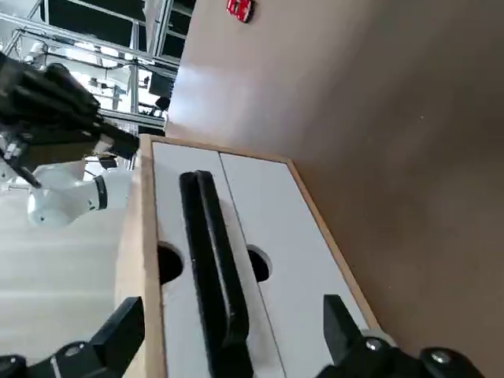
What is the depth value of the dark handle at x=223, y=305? Its depth is about 21.0cm.
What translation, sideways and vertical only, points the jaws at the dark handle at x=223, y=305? Shift 1.2cm left and 3.1cm down.
